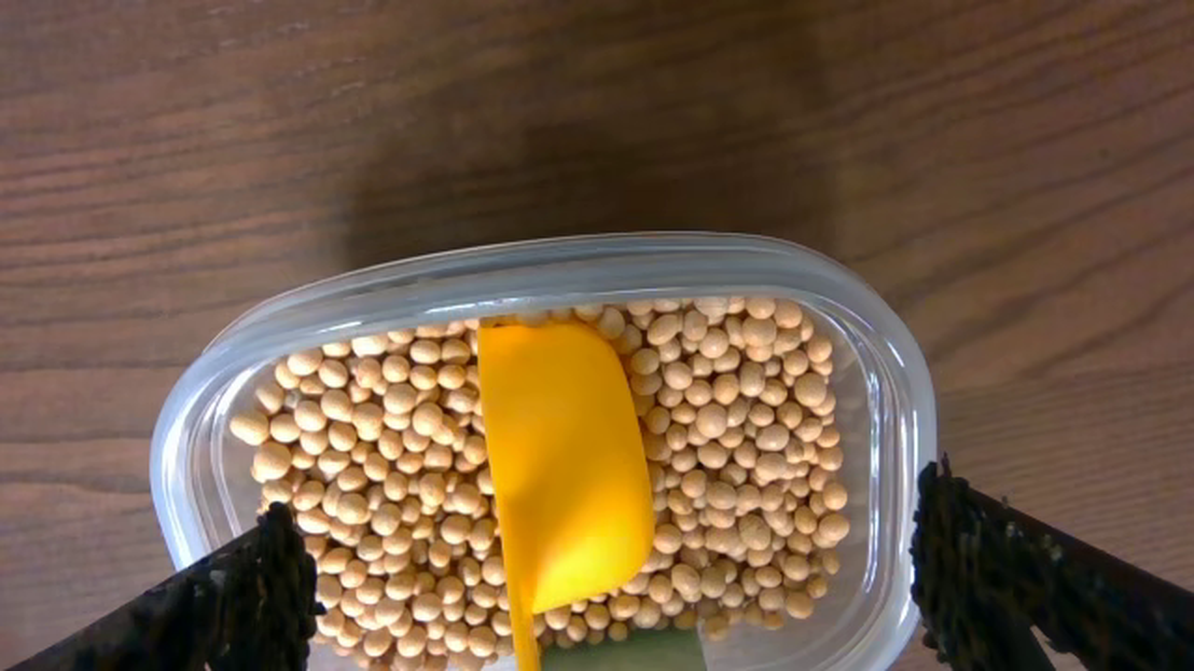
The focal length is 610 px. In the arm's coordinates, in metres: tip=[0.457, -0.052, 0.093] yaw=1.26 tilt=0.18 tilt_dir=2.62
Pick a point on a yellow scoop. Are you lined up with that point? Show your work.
Yellow scoop: at (562, 425)
Going straight down, the gripper lands at: (585, 460)
Error right in the picture ≈ -0.006 m
Error up in the picture ≈ 0.008 m
Picture right, in the arm's axes = (cos(yaw), sin(yaw)) = (cos(1.26), sin(1.26)) = (0.306, 0.952)
Picture up, in the arm's axes = (-sin(yaw), cos(yaw)) = (-0.952, 0.306)
Move = error right × picture right + error up × picture up = -0.006 × (0.306, 0.952) + 0.008 × (-0.952, 0.306) = (-0.009, -0.003) m
New position = tip + move = (0.457, -0.052) + (-0.009, -0.003) = (0.448, -0.055) m
Length of the move = √((-0.009)² + (-0.003)²) = 0.009 m
Lined up (within 0.02 m)? 0.009 < 0.02, so yes
